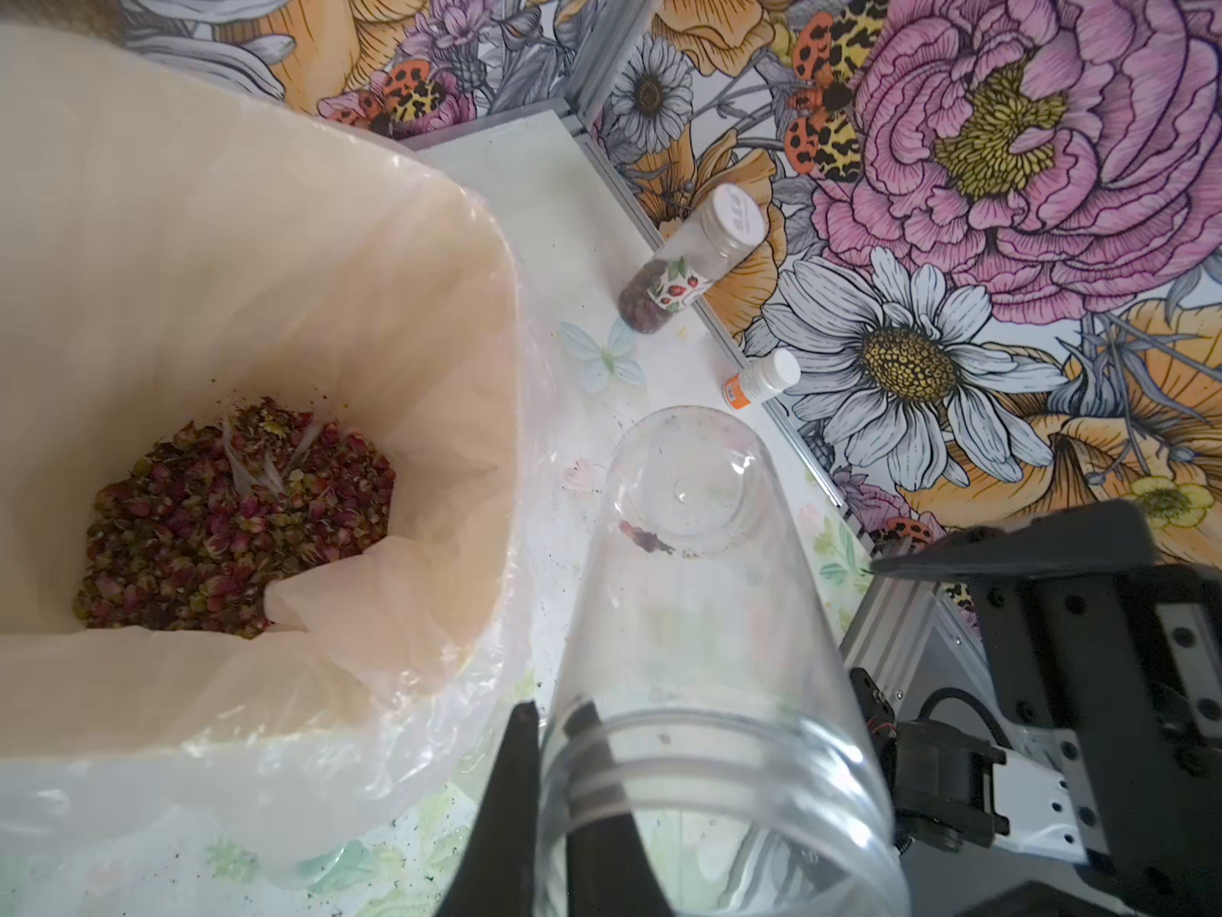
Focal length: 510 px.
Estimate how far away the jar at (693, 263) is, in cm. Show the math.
Actual size ~ 6.2 cm
Endpoints: (667, 239), (713, 282)
Size in the image = sqrt((713 - 667)**2 + (282 - 239)**2) = 63 px
Distance from the camera = focal length * actual size / size in the image = 510 * 6.2 / 63 = 50.2 cm
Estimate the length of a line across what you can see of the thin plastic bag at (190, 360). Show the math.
Actual size ~ 22.6 cm
Endpoints: (190, 79), (190, 806)
Size in the image = 806 - 79 = 727 px
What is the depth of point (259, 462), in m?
0.359
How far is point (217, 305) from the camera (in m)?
0.272
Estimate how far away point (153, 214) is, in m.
0.221
